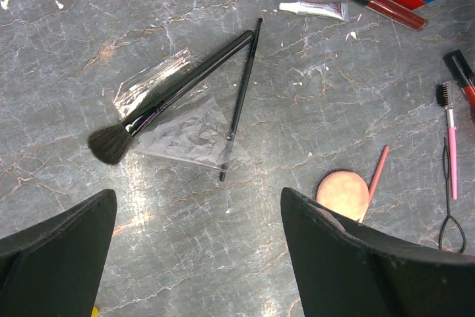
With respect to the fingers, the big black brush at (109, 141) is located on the left.
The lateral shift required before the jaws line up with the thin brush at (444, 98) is 264 mm right.
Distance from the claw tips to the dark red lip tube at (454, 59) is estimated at 322 mm.
